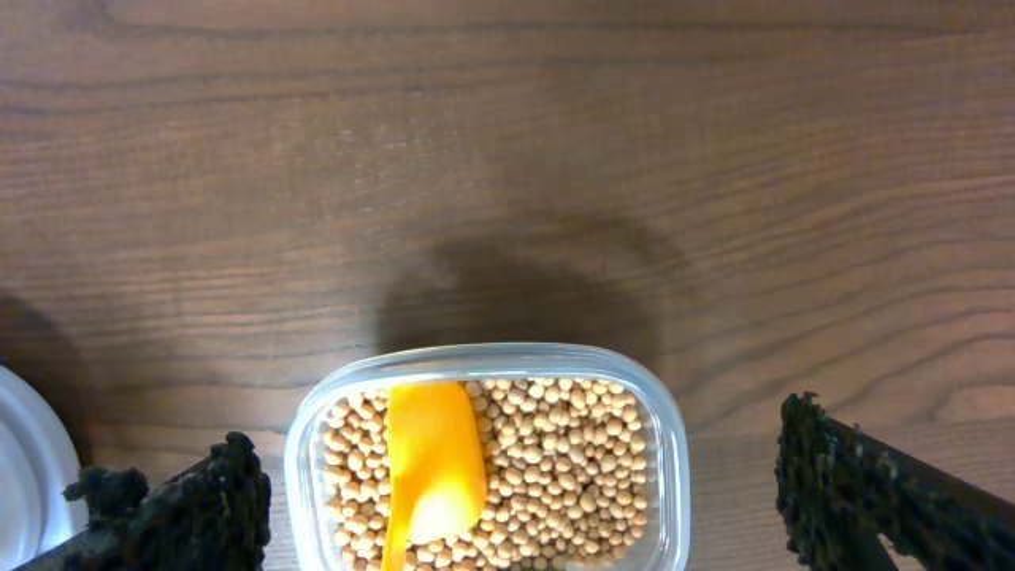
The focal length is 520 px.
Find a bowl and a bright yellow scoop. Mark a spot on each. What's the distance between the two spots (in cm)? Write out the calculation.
Bowl: at (452, 364), depth ≈ 20.1 cm
Bright yellow scoop: at (435, 454), depth ≈ 19.5 cm
Offset in the image plane ≈ 3.4 cm
Depth offset = 20.1 − 19.5 = 0.6 cm
Distance = √(offset in the image plane² + depth offset²) = √(3.4² + 0.6²) = 3.5 cm
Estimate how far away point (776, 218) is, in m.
0.256
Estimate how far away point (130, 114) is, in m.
0.260
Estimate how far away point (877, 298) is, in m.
0.259
